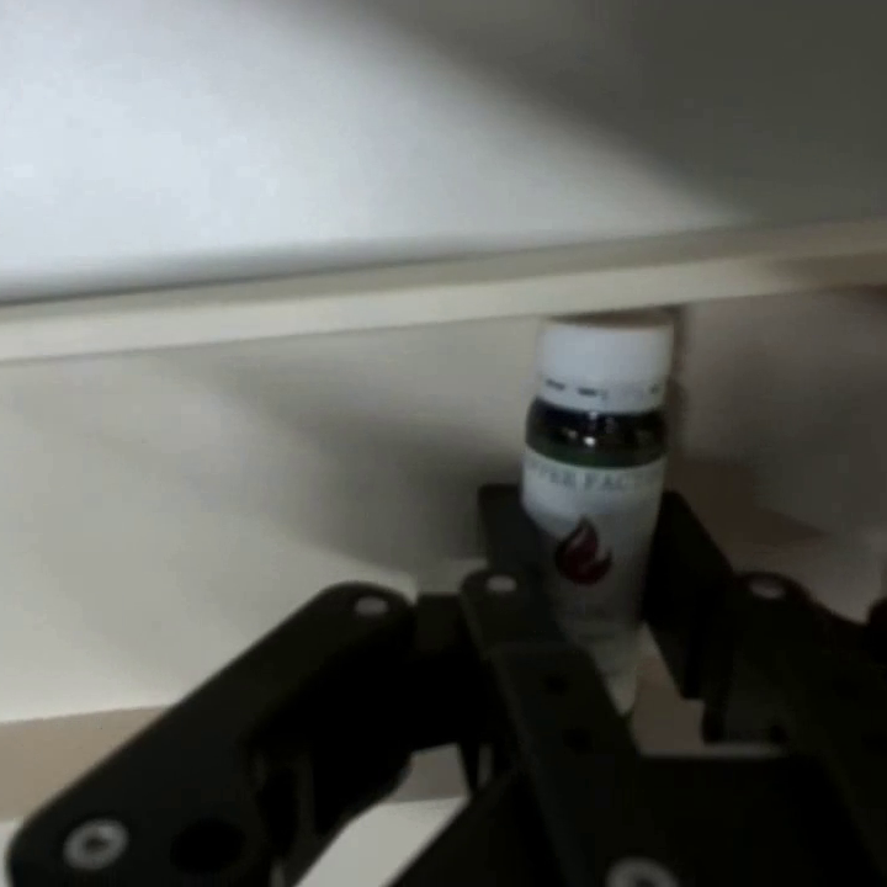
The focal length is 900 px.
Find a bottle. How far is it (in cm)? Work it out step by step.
Location: (594, 493)
Edge pixels: (520, 500), (658, 513)
Size in pixels = √((658 - 520)² + (513 - 500)²) = 139 px
Actual size ≈ 2.3 cm
Depth = focal length × actual size / size in pixels = 900 × 2.3 / 139 = 14.9 cm
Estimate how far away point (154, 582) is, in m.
0.177
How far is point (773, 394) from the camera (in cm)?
16.5
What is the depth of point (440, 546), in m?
0.178
